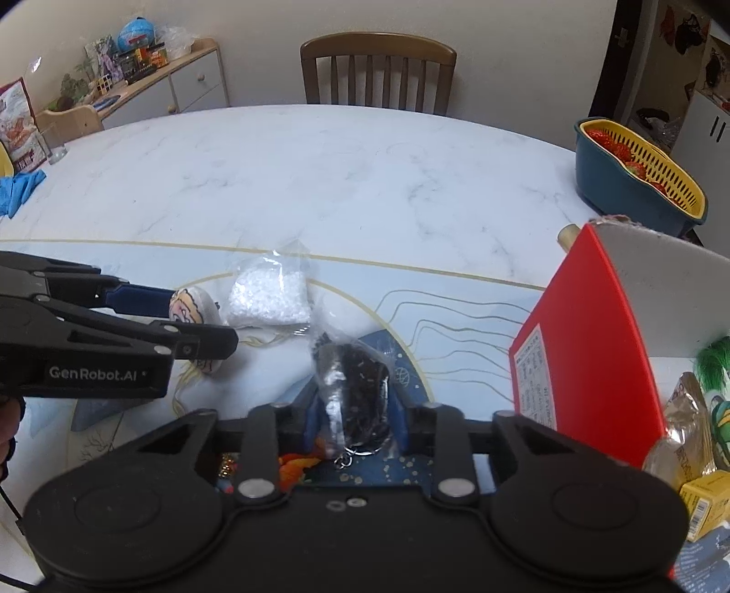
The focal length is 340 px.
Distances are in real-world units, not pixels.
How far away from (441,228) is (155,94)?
33.93 inches

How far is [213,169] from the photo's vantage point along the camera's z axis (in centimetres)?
33.4

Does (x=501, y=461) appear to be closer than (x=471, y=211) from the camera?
Yes

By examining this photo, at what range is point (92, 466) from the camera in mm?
50

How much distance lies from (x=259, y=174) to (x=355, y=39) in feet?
2.562

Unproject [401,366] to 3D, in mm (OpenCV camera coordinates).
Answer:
(26, 33, 201)

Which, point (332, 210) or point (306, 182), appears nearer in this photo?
point (332, 210)

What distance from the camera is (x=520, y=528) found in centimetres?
4.3

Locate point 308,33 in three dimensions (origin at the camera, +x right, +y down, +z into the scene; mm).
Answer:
(-156, -875, 796)

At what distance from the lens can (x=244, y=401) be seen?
0.187 meters

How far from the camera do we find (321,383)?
0.134 meters

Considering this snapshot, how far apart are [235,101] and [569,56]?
1165mm

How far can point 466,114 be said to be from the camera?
3.169ft

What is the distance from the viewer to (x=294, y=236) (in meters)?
0.265

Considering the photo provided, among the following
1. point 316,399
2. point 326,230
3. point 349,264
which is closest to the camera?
point 316,399

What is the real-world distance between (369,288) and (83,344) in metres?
0.182

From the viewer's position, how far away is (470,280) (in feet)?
0.787

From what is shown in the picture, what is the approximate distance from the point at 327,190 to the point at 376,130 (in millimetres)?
142

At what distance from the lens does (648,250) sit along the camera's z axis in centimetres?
12.0

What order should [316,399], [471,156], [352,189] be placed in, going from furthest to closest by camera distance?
[471,156] > [352,189] > [316,399]

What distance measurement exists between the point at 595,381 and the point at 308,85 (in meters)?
1.067

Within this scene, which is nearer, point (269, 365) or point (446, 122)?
point (269, 365)

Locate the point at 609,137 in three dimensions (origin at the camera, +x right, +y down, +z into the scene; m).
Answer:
(0.269, -0.187, 0.254)
